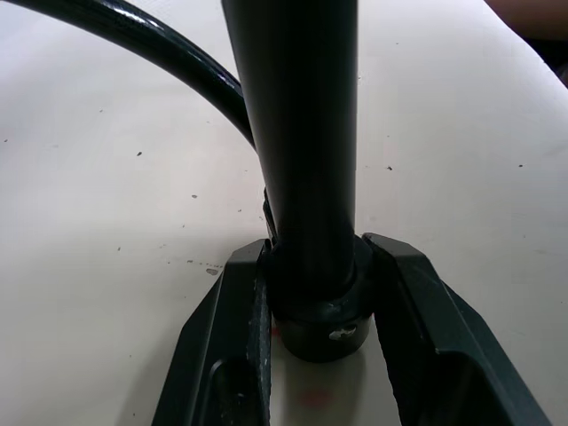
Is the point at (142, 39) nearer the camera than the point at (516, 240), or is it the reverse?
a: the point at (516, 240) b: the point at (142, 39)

b

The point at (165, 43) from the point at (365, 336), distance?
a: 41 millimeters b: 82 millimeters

b

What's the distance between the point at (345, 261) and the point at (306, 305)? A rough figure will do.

14 millimeters

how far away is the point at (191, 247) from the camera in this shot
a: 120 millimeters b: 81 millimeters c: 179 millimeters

a

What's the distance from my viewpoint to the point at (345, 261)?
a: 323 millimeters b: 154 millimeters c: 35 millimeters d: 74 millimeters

d

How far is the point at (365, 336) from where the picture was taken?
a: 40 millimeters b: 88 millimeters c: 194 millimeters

b

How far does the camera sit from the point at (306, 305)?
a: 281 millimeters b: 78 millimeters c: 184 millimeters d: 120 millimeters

b

